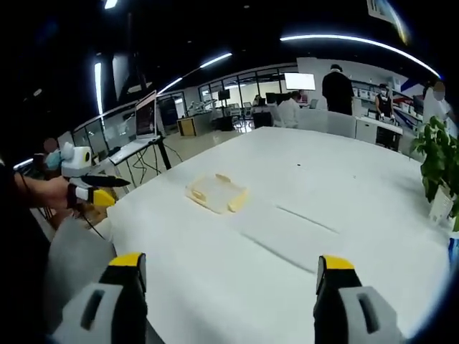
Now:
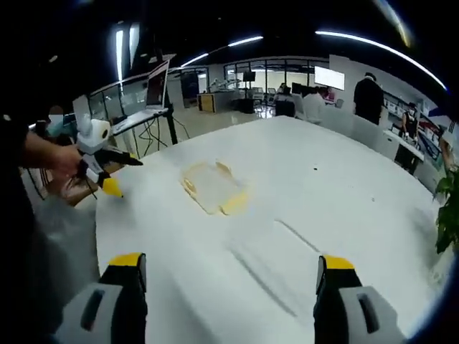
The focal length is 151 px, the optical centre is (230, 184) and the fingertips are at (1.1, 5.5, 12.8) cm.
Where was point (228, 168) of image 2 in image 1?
[227, 177]
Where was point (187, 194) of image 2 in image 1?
[195, 203]
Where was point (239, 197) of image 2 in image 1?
[241, 197]
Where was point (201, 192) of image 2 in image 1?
[208, 199]
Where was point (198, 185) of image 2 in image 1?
[204, 195]
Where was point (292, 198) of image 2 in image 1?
[286, 190]
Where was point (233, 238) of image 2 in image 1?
[244, 227]
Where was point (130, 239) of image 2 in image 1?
[148, 246]
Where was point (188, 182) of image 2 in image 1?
[196, 193]
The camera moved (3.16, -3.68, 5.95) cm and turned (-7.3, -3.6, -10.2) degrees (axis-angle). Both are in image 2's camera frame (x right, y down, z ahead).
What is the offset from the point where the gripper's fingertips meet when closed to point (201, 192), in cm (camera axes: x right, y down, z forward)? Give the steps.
In image 1: (208, 199)
Lens distortion: small
With the camera's turn undone = (208, 199) rotated by (7.3, 3.6, 10.2) degrees = (217, 177)
Parallax in x = 217 - 201 = 16 px
Pixels from centre = 217 - 230 = -13 px
Depth = (focal length * move right - pixels from centre * move ahead) / parallax = (151 * 3.16 - (-13) * 5.95) / 16 = (477.16 - (-77.35)) / 16 = 554.51 / 16 = 34.7 cm
Right of the camera: about -6.8 cm
Down from the camera: about 1.8 cm
Offset = (right, down, depth) - fingertips = (-6.8, 1.8, 34.7) - (1.1, 5.5, 12.8) = (-7.9, -3.7, 21.9) cm
Is that point where the fingertips would close? no
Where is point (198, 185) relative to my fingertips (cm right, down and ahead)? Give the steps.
In image 1: (204, 195)
Lens distortion: small
With the camera's turn undone = (204, 195) rotated by (7.3, 3.6, 10.2) degrees = (214, 172)
Parallax in x = 214 - 198 = 16 px
Pixels from centre = 214 - 230 = -16 px
Depth = (focal length * move right - pixels from centre * move ahead) / parallax = (151 * 3.16 - (-16) * 5.95) / 16 = (477.16 - (-95.2)) / 16 = 572.36 / 16 = 35.8 cm
Right of the camera: about -7.8 cm
Down from the camera: about 0.3 cm
Offset = (right, down, depth) - fingertips = (-7.8, 0.3, 35.8) - (1.1, 5.5, 12.8) = (-8.9, -5.2, 23.0) cm
Is that point where the fingertips would close? no
